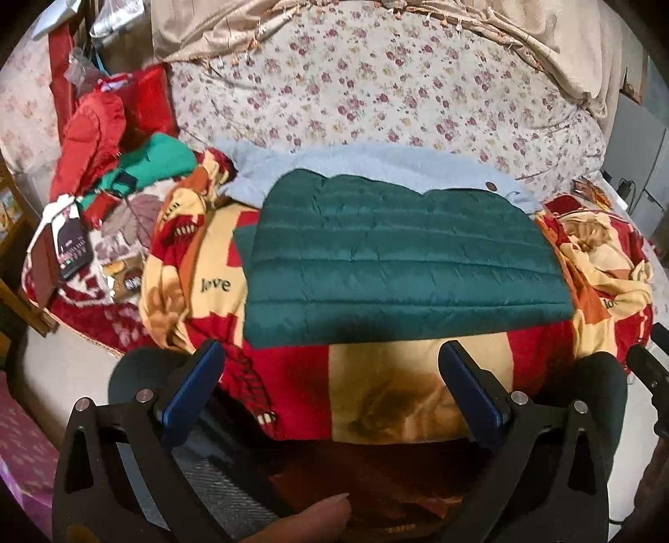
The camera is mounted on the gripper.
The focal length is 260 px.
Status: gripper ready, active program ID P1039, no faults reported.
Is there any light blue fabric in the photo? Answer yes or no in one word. Yes
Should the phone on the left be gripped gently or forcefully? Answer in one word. Gently
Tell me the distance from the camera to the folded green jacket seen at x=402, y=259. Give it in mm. 259 millimetres
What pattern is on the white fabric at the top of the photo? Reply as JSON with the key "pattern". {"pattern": "floral"}
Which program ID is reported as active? The active program ID is P1039.
